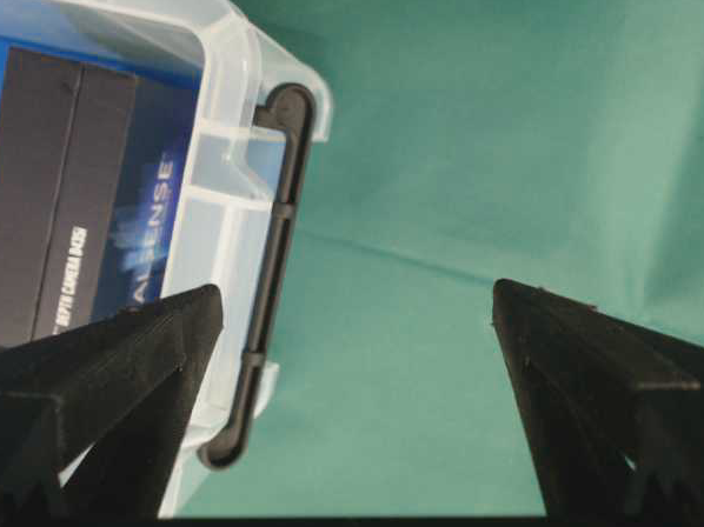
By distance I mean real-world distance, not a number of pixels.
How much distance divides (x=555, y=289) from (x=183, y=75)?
208 millimetres

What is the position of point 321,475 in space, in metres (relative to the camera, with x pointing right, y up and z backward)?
(-0.016, -0.115, -0.414)

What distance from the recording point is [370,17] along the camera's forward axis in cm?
38.2

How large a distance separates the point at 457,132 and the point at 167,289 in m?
0.197

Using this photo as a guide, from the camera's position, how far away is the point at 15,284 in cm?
29.2

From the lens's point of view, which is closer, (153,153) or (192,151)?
(192,151)

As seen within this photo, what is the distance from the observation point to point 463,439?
40.0cm

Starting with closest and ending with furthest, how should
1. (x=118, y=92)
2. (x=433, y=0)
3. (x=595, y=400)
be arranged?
(x=595, y=400) < (x=118, y=92) < (x=433, y=0)

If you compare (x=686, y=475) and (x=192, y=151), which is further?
(x=192, y=151)

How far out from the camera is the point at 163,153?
1.021 feet

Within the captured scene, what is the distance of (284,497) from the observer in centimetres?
41.9

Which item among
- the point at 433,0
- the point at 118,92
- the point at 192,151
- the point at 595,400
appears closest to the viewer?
the point at 595,400

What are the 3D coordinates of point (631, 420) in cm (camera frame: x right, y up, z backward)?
(3.6, -2.0, -9.7)

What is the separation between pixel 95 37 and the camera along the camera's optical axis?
1.029 ft

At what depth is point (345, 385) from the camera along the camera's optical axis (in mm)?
407

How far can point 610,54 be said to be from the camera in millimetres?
366

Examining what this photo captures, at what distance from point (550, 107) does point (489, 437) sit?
17.0 cm

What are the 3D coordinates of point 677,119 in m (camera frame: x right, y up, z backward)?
(0.155, 0.069, -0.365)

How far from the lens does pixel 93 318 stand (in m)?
0.292

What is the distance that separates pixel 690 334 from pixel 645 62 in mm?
134

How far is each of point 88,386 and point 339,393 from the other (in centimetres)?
31.3

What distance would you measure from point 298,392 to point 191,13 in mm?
234

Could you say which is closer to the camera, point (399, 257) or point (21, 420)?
point (21, 420)
